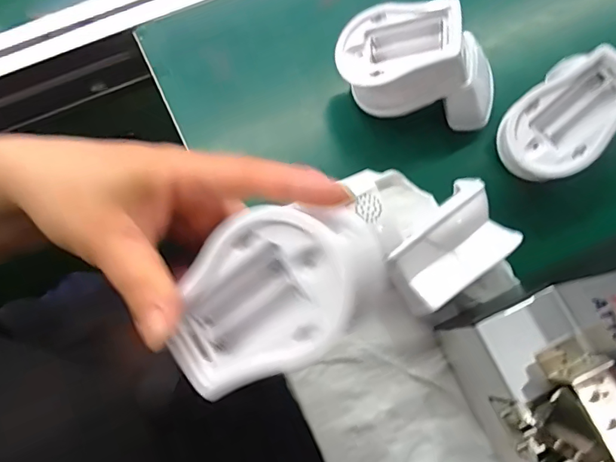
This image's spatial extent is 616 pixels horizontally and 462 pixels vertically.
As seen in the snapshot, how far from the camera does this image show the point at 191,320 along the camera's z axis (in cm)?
20.6

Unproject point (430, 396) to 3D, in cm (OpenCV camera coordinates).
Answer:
(8.7, 11.8, 32.9)

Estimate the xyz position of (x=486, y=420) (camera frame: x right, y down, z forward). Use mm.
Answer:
(126, 134, 326)

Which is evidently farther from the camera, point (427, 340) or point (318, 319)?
point (427, 340)

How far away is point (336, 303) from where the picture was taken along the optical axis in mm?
178

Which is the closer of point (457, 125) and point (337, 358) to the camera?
point (337, 358)

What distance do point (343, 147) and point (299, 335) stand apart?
0.27 m

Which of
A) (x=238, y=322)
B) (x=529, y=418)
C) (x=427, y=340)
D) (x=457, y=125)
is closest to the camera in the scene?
(x=238, y=322)

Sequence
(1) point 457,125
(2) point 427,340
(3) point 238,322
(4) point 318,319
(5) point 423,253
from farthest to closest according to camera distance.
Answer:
1. (1) point 457,125
2. (2) point 427,340
3. (5) point 423,253
4. (3) point 238,322
5. (4) point 318,319

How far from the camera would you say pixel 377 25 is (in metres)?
0.34

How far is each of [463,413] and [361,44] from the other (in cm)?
27.8

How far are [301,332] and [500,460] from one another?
0.23 metres

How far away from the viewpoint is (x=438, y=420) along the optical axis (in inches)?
12.82

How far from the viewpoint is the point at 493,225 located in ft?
1.02

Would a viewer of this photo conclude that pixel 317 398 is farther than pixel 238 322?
Yes

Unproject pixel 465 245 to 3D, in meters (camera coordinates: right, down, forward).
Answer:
(0.104, 0.009, 0.305)

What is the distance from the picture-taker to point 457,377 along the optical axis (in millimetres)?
333

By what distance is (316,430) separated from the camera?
323 millimetres

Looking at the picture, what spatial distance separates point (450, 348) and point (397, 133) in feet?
0.60

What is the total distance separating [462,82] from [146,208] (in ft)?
0.81

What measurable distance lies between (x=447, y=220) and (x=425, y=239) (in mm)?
19

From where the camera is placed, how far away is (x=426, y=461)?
319 mm

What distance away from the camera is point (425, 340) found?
34.0cm
